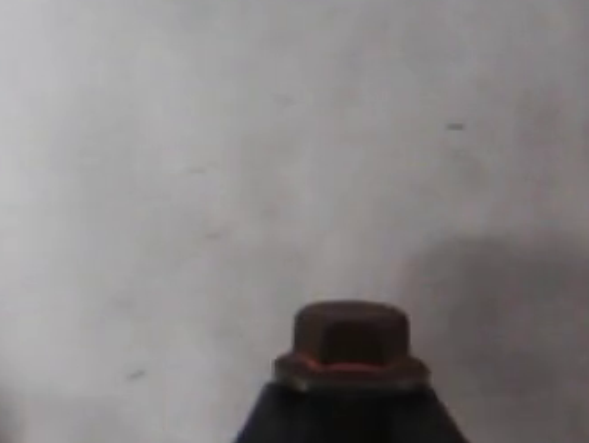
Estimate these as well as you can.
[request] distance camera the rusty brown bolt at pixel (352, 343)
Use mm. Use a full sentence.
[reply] From where the picture was taken, the rusty brown bolt at pixel (352, 343) is about 112 mm away.
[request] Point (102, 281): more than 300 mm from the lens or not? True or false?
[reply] false
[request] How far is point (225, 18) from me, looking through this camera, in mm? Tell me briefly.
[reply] The distance from the camera to point (225, 18) is 146 mm.
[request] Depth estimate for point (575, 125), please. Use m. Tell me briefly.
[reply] Point (575, 125) lies at roughly 0.128 m from the camera.
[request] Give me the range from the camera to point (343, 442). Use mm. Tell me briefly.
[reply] The distance between the lens and point (343, 442) is 102 mm.
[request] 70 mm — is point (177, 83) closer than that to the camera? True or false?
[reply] false
